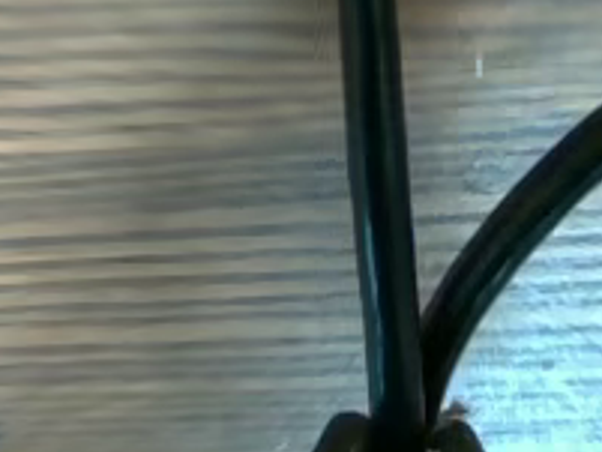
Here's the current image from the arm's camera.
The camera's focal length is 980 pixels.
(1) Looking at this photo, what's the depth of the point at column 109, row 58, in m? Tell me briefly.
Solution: I'd estimate 0.145m.
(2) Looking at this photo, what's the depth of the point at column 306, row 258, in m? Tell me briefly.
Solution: I'd estimate 0.152m.
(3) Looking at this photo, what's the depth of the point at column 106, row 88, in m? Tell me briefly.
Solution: I'd estimate 0.147m.
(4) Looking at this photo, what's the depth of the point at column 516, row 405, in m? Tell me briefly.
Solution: I'd estimate 0.156m.
